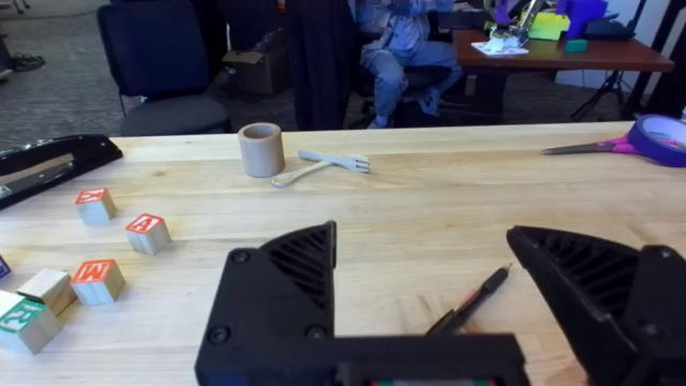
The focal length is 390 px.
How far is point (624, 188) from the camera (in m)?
0.483
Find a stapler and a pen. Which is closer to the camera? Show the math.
Stapler: at (41, 164), depth ≈ 48.8 cm
Pen: at (451, 322), depth ≈ 32.7 cm
Compare the depths: 32.7 < 48.8
Closer to the camera: pen
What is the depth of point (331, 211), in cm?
45.3
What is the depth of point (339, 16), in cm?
158.6
